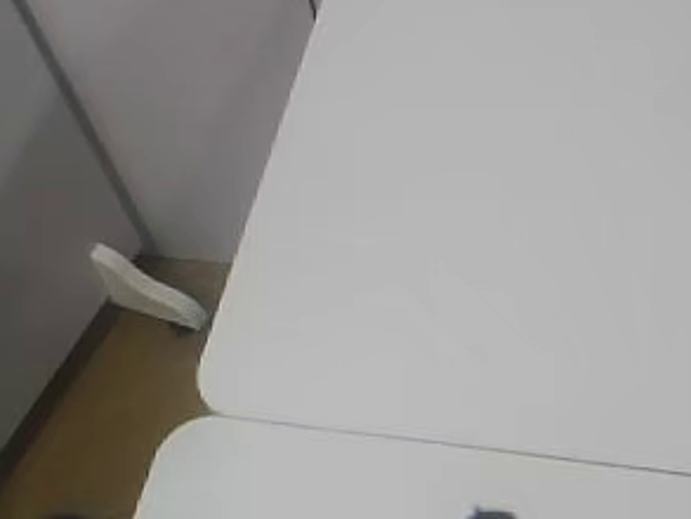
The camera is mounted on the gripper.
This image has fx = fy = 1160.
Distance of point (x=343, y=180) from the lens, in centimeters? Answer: Approximately 69.4 centimeters
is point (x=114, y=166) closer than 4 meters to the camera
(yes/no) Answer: Yes
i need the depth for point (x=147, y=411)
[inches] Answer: Approximately 57.9 inches
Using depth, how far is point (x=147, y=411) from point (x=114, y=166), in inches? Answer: Approximately 12.9 inches
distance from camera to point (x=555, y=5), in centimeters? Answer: Approximately 75.0 centimeters
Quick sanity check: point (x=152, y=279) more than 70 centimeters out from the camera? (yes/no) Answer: Yes
